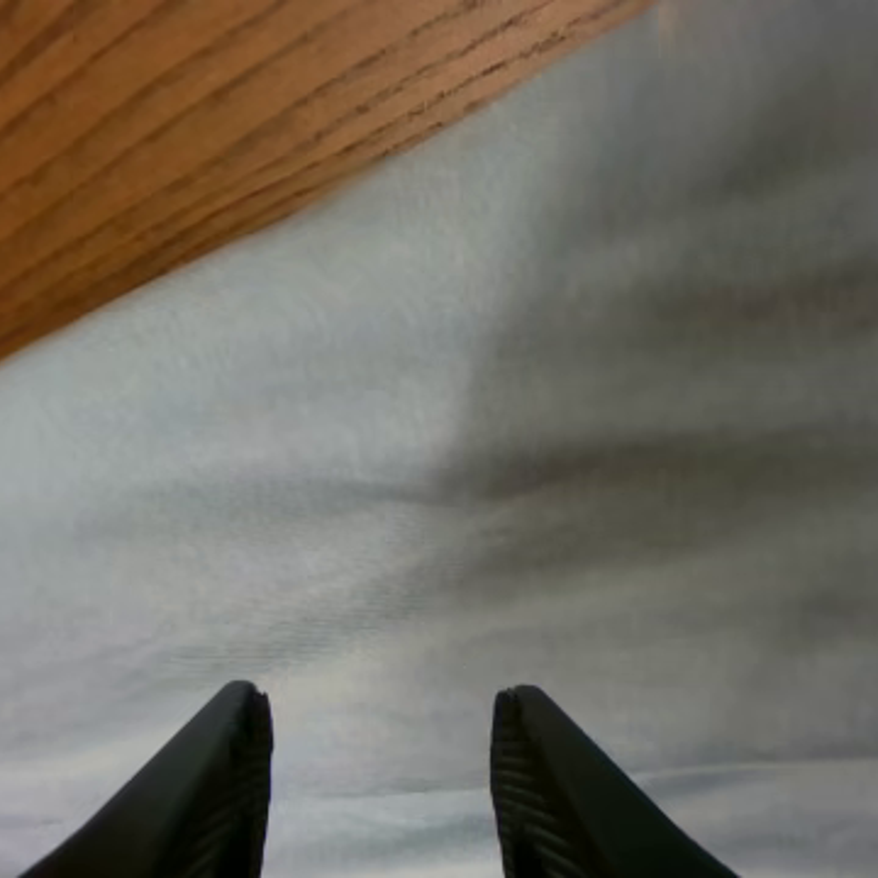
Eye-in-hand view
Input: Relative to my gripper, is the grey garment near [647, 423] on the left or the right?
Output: Right
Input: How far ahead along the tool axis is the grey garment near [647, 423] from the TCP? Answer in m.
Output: About 0.065 m
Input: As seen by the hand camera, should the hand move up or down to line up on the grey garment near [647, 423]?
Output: Up
